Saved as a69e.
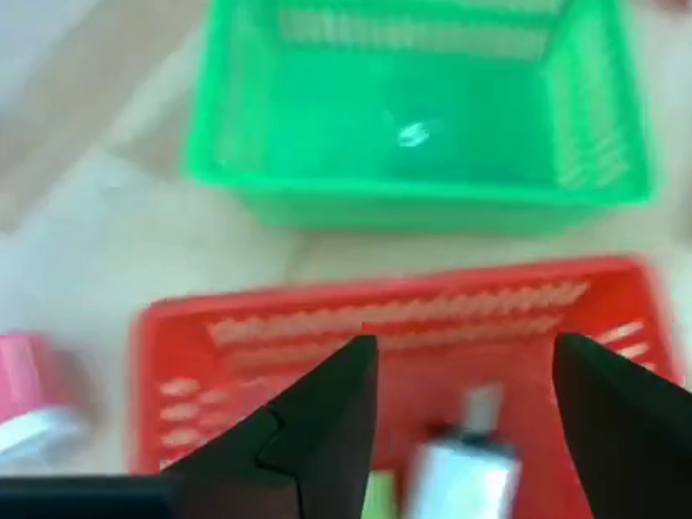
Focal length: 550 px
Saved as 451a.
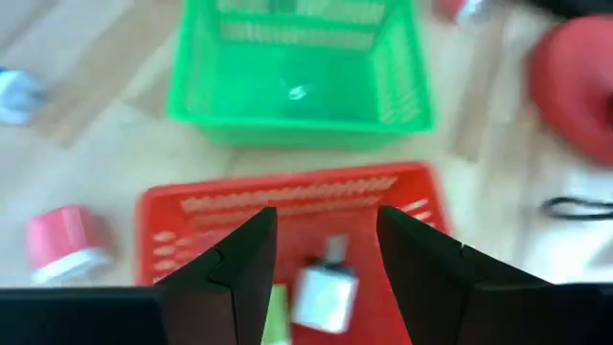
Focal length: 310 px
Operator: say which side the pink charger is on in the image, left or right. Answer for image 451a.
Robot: left
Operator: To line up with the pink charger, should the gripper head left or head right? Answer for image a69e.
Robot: left
